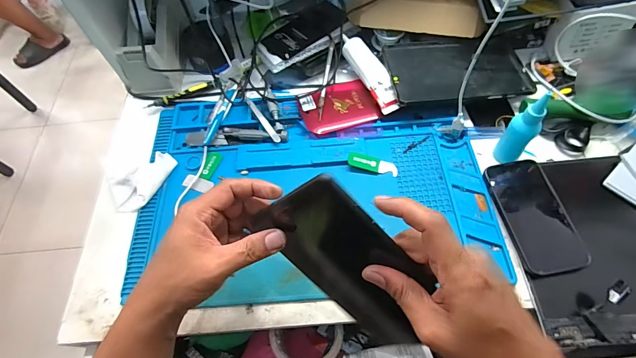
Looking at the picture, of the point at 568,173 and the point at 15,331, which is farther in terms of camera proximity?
the point at 15,331

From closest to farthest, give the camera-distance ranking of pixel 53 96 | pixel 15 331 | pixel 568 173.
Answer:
1. pixel 568 173
2. pixel 15 331
3. pixel 53 96

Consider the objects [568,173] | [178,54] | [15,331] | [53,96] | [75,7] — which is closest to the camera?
[75,7]

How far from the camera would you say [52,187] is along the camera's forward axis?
4.926 ft

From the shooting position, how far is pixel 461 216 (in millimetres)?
443

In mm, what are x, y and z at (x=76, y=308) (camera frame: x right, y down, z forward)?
(-298, 159, 422)

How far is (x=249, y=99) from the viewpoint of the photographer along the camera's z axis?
54.6 centimetres

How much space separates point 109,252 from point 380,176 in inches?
15.36

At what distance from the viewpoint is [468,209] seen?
449 mm

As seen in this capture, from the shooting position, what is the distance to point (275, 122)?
52.5 cm

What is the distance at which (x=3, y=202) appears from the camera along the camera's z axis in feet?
4.542

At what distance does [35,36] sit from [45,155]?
703 mm

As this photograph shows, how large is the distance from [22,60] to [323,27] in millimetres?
1853

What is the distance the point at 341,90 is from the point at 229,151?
0.666 feet

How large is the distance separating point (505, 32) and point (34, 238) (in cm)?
182.0

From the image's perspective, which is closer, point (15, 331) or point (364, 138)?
point (364, 138)

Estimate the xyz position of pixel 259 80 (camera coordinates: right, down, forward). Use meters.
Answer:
(-0.100, -0.167, 0.583)

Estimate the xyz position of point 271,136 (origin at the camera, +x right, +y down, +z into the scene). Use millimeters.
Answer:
(-69, -63, 508)

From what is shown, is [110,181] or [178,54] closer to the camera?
[110,181]

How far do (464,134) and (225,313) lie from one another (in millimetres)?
412

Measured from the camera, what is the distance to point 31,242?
1.441 meters

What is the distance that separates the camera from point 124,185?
0.492m

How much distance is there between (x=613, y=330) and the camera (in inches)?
14.32
